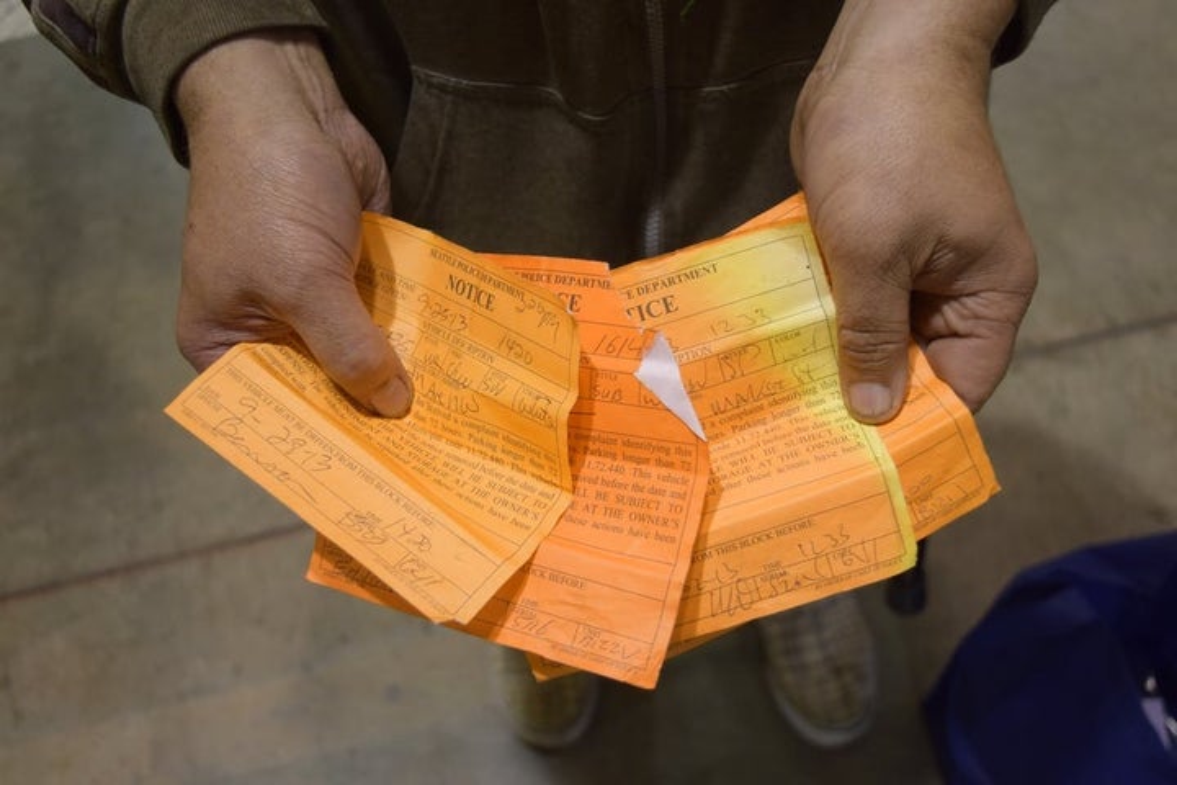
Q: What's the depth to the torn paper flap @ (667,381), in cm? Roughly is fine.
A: Roughly 50 cm.
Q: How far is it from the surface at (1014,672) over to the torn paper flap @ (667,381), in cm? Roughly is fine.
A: Roughly 32 cm.
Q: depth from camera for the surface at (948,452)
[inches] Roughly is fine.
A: Roughly 19 in.
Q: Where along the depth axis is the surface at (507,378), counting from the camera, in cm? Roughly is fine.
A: Roughly 50 cm.
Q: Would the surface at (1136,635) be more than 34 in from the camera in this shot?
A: No.
